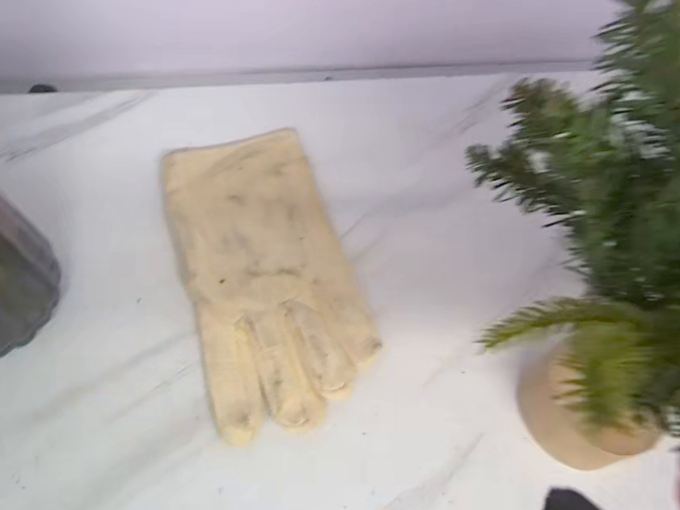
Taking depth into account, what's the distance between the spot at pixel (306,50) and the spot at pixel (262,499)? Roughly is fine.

Best guess: 407 mm.

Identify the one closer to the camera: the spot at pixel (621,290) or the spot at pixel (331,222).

I'd say the spot at pixel (621,290).

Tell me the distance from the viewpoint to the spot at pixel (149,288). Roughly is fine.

I'd say 426 mm.

